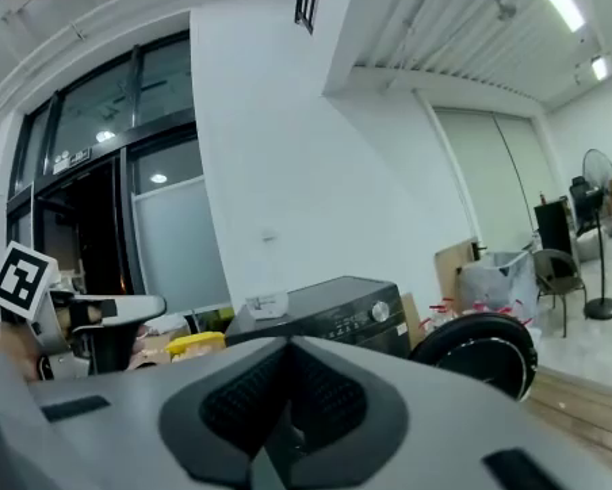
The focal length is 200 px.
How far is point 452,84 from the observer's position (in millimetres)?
1852

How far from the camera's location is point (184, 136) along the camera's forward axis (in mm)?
1759

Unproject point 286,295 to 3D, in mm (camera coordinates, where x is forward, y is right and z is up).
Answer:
(673, -65, -171)

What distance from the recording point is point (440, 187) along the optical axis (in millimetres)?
1735

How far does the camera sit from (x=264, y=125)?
1516 millimetres

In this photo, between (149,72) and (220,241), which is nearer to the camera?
(220,241)

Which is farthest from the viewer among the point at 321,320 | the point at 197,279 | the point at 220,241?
the point at 197,279

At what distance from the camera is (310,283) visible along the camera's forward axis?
4.921ft

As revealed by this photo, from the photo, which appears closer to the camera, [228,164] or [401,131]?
[228,164]

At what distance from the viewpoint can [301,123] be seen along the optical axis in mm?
1563

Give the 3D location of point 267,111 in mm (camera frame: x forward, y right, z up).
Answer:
(1527, -314, 1143)

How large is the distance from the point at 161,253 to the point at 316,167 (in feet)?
5.291

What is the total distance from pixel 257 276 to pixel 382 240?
1.008 meters

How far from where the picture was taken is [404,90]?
178.4cm

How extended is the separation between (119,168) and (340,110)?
2327mm

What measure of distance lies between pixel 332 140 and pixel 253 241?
1.060 metres

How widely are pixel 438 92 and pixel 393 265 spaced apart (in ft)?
7.030

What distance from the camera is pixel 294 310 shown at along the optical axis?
69.1cm

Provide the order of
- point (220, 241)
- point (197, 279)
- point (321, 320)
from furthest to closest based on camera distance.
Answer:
point (197, 279) > point (220, 241) > point (321, 320)

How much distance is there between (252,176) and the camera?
1.481 m

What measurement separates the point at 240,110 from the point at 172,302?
6.078ft

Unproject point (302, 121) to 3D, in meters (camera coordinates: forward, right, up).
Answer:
(1.567, -0.014, 1.052)
